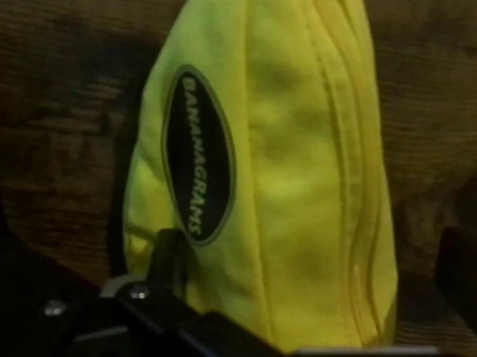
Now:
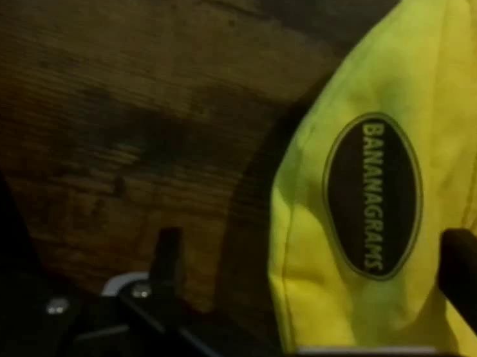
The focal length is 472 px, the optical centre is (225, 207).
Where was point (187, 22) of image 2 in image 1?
out of view
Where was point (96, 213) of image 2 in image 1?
[83, 155]
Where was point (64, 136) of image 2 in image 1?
[38, 73]
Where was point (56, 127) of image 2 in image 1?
[28, 64]
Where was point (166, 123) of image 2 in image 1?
[148, 49]
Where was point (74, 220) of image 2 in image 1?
[61, 166]
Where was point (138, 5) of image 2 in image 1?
out of view
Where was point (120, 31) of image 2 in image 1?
out of view
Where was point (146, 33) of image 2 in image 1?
out of view
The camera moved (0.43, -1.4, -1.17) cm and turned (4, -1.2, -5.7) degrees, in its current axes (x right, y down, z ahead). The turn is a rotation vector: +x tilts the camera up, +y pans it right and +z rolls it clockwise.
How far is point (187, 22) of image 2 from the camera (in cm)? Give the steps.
In image 1: out of view, so can't triangulate
Depth ~ 18.1 cm
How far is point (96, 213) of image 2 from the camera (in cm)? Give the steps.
In image 1: (83, 155)
Lens distortion: small
Without the rotation = (83, 155) rotated by (-4, 1.2, 5.7) degrees = (99, 175)
Disparity in y = 175 - 213 = -38 px
Pixels from centre = 175 - 207 = -32 px
Depth = (focal length * move down - pixels from centre * move ahead) / disparity = (472 * (-1.4) - (-32) * (-1.17)) / (-38) = (-660.8 - 37.44) / (-38) = -698.24 / (-38) = 18.4 cm
